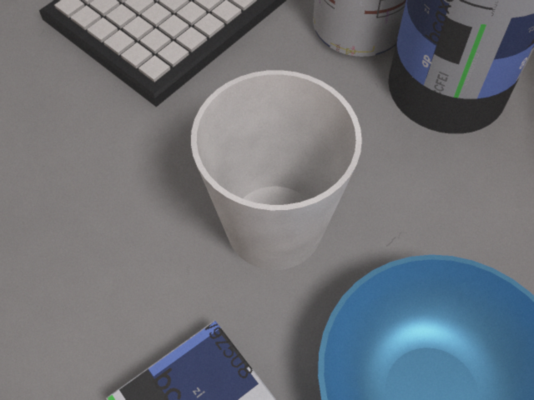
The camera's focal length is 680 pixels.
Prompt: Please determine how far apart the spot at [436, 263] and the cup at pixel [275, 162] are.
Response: Approximately 4.7 inches.

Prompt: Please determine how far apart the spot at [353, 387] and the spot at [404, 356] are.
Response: Approximately 1.5 inches.

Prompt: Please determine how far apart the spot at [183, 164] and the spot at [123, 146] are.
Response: Approximately 1.8 inches.

